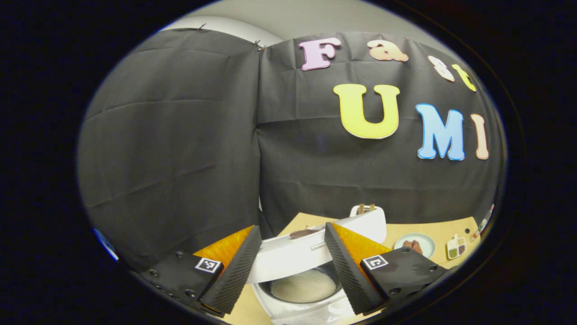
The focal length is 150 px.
Which has more distance from the camera: point (243, 85) or point (327, 57)?
Point (243, 85) is farther.
Which has more distance from the camera: point (296, 64) or point (396, 211)?
Point (296, 64) is farther.
Which has more distance from the camera: point (333, 195) or point (182, 205)?
Point (333, 195) is farther.
